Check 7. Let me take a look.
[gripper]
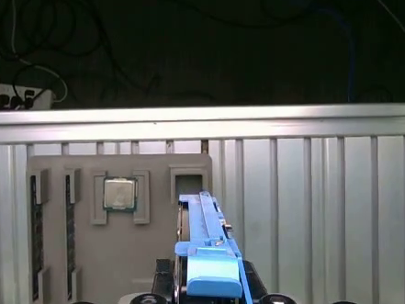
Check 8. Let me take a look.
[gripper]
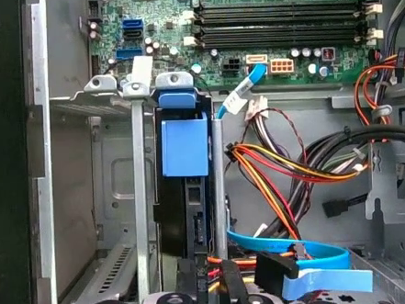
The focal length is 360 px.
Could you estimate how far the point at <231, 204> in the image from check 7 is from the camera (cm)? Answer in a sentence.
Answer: The distance between the lens and the point at <231, 204> in the image from check 7 is 42.5 centimetres.
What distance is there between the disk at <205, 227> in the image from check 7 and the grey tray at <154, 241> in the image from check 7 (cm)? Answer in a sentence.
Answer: A straight line from the disk at <205, 227> in the image from check 7 to the grey tray at <154, 241> in the image from check 7 would be 24.7 centimetres long.
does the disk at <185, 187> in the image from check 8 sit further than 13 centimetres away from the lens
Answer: yes
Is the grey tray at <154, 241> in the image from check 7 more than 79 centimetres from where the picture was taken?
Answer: no
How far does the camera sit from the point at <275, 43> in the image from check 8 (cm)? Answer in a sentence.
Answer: The camera sees the point at <275, 43> in the image from check 8 at a depth of 29.7 centimetres.
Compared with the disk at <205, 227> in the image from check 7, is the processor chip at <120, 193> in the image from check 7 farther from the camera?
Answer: yes
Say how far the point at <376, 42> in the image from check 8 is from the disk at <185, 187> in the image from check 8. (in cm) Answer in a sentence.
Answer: A string stretched from the point at <376, 42> in the image from check 8 to the disk at <185, 187> in the image from check 8 would measure 23.0 centimetres.
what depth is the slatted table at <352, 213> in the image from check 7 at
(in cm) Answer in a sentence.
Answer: From the lens, the slatted table at <352, 213> in the image from check 7 is about 43.6 centimetres away.
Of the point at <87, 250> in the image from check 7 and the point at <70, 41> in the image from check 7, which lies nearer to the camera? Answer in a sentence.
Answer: The point at <87, 250> in the image from check 7 and the point at <70, 41> in the image from check 7 differ in depth, and the closer of them is the point at <87, 250> in the image from check 7.
